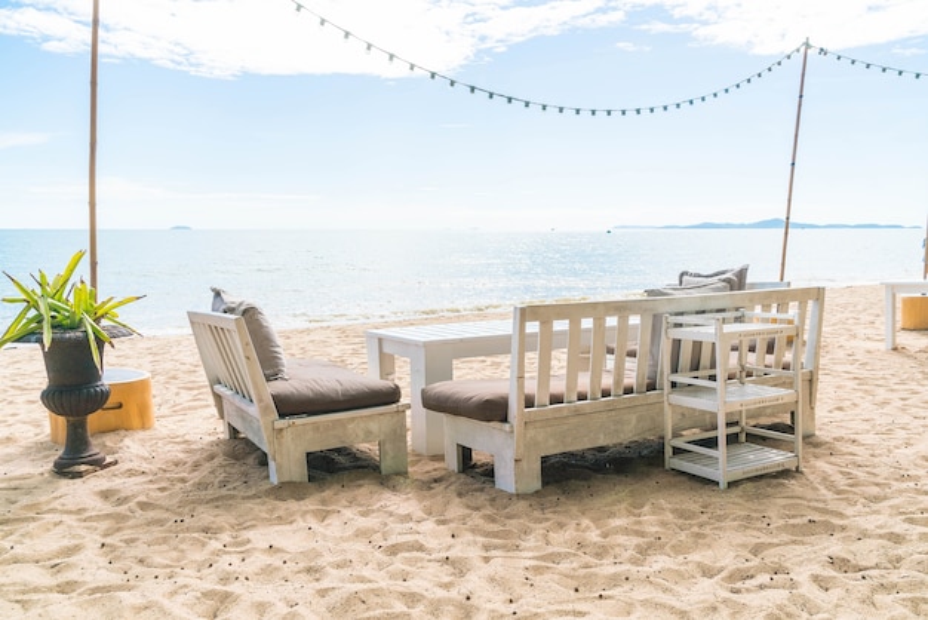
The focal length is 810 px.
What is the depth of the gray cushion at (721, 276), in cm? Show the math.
Opposite edges: (677, 277), (747, 277)
Actual size ≈ 36.7 cm
Size in pixels = 747 - 677 = 70 px
Depth = focal length × actual size / size in pixels = 810 × 36.7 / 70 = 424.7 cm
